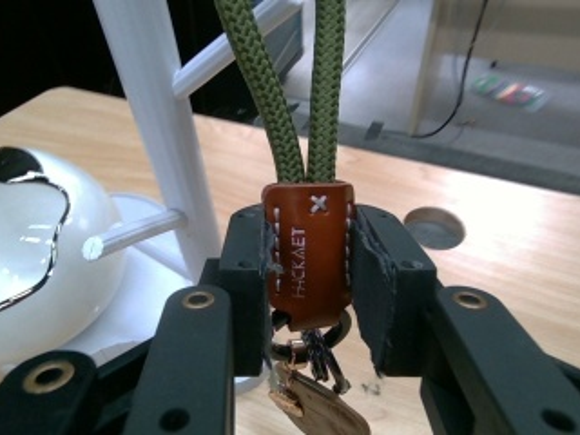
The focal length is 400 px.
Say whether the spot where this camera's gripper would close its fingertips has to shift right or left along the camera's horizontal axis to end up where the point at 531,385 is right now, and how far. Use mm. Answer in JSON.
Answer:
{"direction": "right", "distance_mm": 27}

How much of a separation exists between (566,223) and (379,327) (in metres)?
0.328

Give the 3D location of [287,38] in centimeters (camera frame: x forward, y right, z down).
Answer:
(179.4, -1.4, -81.5)

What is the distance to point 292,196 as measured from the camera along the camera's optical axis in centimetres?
9.1

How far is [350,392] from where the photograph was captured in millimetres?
242

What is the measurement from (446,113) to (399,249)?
168.4cm

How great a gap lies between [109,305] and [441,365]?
0.851ft

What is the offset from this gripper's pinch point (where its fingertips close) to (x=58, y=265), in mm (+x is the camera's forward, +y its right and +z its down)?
(90, -127, 19)

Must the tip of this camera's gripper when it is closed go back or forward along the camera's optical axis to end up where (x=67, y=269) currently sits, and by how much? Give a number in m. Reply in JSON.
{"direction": "forward", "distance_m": 0.094}

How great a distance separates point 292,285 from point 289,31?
1.911 metres

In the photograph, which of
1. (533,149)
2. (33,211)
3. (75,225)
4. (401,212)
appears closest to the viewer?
(75,225)

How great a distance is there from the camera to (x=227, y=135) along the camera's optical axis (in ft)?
1.464

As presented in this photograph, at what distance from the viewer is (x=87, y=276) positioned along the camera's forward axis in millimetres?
219

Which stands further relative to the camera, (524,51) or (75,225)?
(524,51)

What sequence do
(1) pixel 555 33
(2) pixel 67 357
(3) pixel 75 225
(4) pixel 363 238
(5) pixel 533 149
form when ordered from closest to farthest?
(2) pixel 67 357
(4) pixel 363 238
(3) pixel 75 225
(1) pixel 555 33
(5) pixel 533 149

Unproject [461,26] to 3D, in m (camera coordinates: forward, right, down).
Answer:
(1.181, 0.509, -0.569)

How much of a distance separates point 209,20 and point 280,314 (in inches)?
52.37

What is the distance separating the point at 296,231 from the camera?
9.2 centimetres

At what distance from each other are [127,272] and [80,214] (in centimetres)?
9.0

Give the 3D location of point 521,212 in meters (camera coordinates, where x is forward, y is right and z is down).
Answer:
(0.342, 0.198, -0.004)

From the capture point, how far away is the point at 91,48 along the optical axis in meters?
1.271

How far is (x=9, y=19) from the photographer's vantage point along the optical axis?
1026 mm

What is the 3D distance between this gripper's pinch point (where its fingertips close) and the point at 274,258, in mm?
23

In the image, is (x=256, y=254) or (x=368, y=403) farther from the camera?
(x=368, y=403)

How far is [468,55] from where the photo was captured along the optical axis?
1227 mm

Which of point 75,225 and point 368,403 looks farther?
point 368,403

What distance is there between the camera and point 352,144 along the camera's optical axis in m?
1.490
